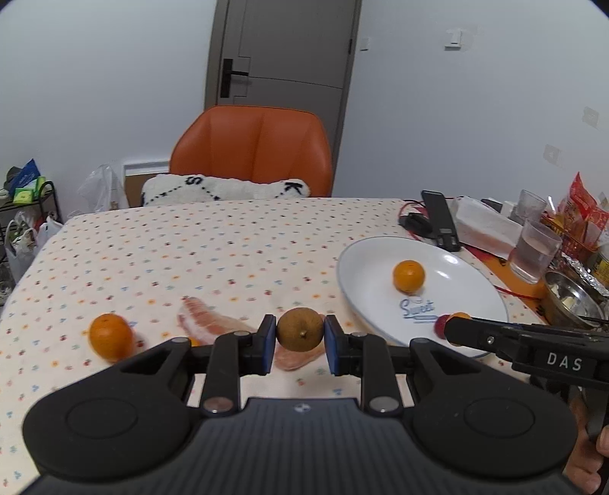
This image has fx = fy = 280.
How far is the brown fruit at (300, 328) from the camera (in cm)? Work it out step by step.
True span ≈ 2.3 cm
Edges: (300, 307), (300, 352)
Span in pixels = 352 - 307 = 45 px
Depth = focal length × true span / span in pixels = 280 × 2.3 / 45 = 14.3 cm
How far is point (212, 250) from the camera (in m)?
0.356
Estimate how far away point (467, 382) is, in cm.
6.1
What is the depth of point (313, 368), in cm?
22.5
